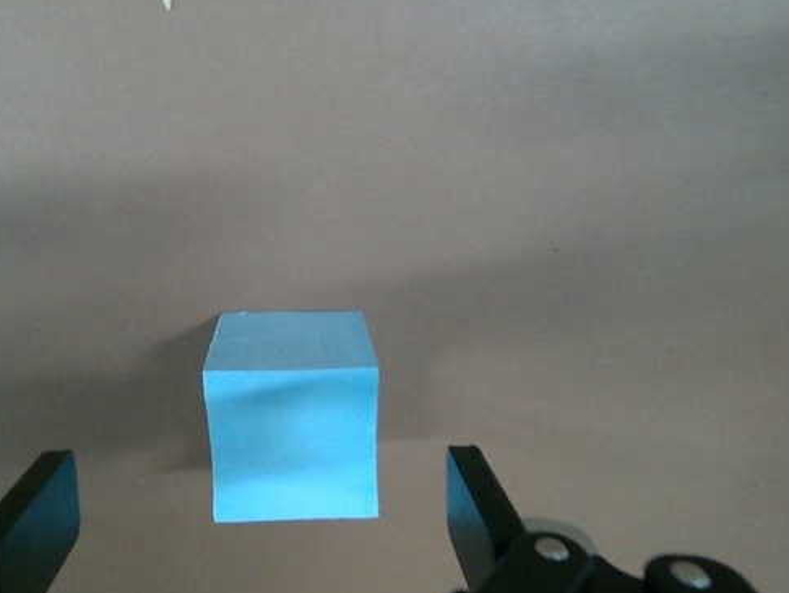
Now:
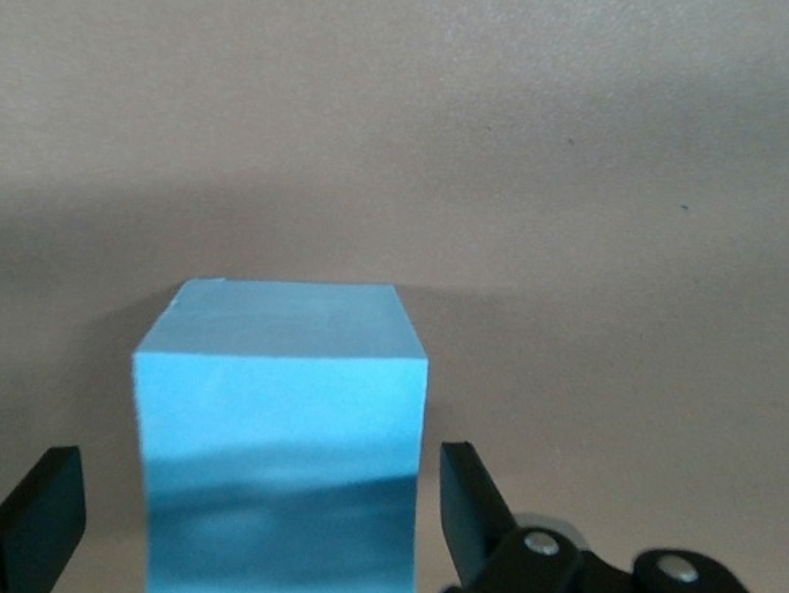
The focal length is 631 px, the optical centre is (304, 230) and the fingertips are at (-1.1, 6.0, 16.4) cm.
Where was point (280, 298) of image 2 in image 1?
[286, 325]
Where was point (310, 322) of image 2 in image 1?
[308, 343]
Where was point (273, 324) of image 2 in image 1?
[284, 346]
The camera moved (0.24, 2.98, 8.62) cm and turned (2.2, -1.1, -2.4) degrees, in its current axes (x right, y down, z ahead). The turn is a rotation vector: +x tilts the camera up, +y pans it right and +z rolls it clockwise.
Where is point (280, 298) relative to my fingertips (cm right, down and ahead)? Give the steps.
Same point in image 1: (286, 325)
Lens distortion: small
With the camera's turn undone = (286, 325) rotated by (-2.2, 1.1, 2.4) degrees = (294, 349)
Parallax in y = 349 − 298 = 51 px
Pixels from centre = 349 − 230 = 119 px
Depth = (focal length × move down − pixels from centre × move ahead) ÷ parallax = (631 × 2.98 − 119 × 8.62) ÷ 51 = (1880.38 − 1025.78) ÷ 51 = 854.6 ÷ 51 = 16.8 cm
Right of the camera = (x − centre x) × depth ÷ focal length = (280 − 304) × 16.8 ÷ 631 = -0.6 cm
Down from the camera = (y − centre y) × depth ÷ focal length = (298 − 230) × 16.8 ÷ 631 = 1.8 cm
From the fingertips = (right, down, depth) − fingertips = (-0.6, 1.8, 16.8) − (-1.1, 6.0, 16.4) = (0.5, -4.2, 0.4) cm
Between the fingers? no
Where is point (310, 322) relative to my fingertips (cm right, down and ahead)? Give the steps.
Same point in image 1: (308, 343)
Lens distortion: small
With the camera's turn undone = (308, 343) rotated by (-2.2, 1.1, 2.4) degrees = (315, 369)
Parallax in y = 369 − 322 = 47 px
Pixels from centre = 369 − 230 = 139 px
Depth = (focal length × move down − pixels from centre × move ahead) ÷ parallax = (631 × 2.98 − 139 × 8.62) ÷ 47 = (1880.38 − 1198.18) ÷ 47 = 682.2 ÷ 47 = 14.5 cm
Right of the camera = (x − centre x) × depth ÷ focal length = (310 − 304) × 14.5 ÷ 631 = 0.1 cm
Down from the camera = (y − centre y) × depth ÷ focal length = (322 − 230) × 14.5 ÷ 631 = 2.1 cm
From the fingertips = (right, down, depth) − fingertips = (0.1, 2.1, 14.5) − (-1.1, 6.0, 16.4) = (1.2, -3.9, -1.9) cm
Between the fingers? no
